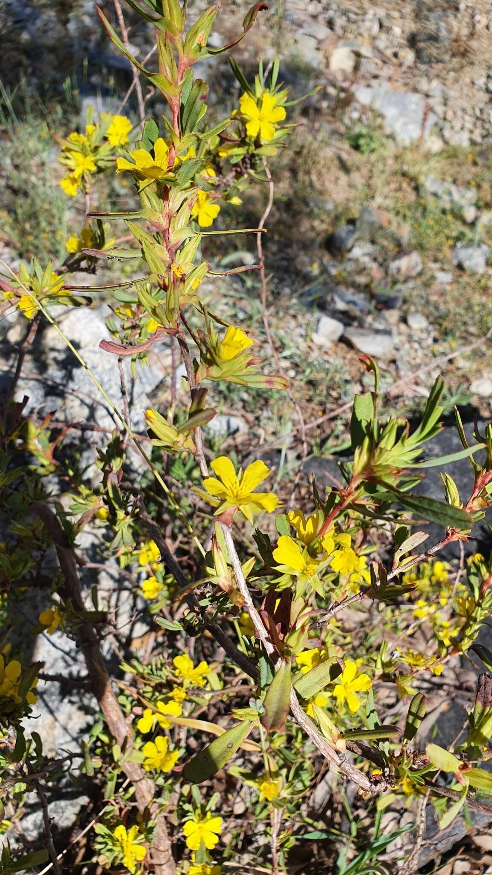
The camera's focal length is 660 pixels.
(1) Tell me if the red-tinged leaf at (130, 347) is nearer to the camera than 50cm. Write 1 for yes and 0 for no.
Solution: 1
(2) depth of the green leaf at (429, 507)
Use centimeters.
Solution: Looks like 22.0cm.
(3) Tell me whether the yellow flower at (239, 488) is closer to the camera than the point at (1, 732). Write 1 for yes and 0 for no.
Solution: 1
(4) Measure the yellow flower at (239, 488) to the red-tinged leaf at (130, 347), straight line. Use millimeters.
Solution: I'd say 72mm.
